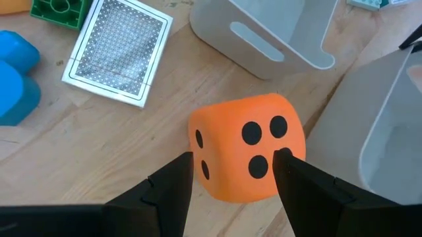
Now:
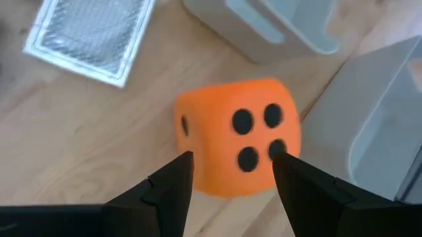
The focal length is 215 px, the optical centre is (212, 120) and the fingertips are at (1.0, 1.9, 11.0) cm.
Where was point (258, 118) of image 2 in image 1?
[265, 129]
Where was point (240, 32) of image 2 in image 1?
[245, 53]
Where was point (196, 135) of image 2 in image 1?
[210, 147]
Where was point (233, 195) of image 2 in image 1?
[246, 201]
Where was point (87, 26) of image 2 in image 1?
[112, 56]
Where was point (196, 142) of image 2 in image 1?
[210, 152]
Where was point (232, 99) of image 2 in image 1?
[241, 113]
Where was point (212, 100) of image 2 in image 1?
[223, 115]
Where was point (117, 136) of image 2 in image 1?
[137, 151]
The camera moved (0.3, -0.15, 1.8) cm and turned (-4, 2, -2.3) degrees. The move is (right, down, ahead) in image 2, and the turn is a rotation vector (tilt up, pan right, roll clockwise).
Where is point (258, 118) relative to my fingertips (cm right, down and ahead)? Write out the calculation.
Match in image 1: (265, 129)
Lens distortion: small
Without the rotation = (265, 129) rotated by (4, -2, 2.3) degrees = (257, 116)
Shift in y = 116 - 118 = -2 px, too small to triangulate
Depth ≈ 14.2 cm
Right of the camera = (x - centre x) * depth / focal length = (258 - 212) * 14.2 / 215 = 3.0 cm
Down from the camera = (y - centre y) * depth / focal length = (118 - 120) * 14.2 / 215 = -0.1 cm
Offset = (right, down, depth) - fingertips = (3.0, -0.1, 14.2) - (1.0, 1.9, 11.0) = (2.0, -2.0, 3.2) cm
Between the fingers? no
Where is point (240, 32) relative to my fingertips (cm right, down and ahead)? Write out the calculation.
Match in image 1: (245, 53)
Lens distortion: small
Without the rotation = (245, 53) rotated by (4, -2, 2.3) degrees = (241, 38)
Shift in y = 38 - 32 = 6 px, too small to triangulate
Depth ≈ 18.6 cm
Right of the camera = (x - centre x) * depth / focal length = (240 - 212) * 18.6 / 215 = 2.4 cm
Down from the camera = (y - centre y) * depth / focal length = (32 - 120) * 18.6 / 215 = -7.6 cm
Offset = (right, down, depth) - fingertips = (2.4, -7.6, 18.6) - (1.0, 1.9, 11.0) = (1.4, -9.5, 7.6) cm
Between the fingers? no
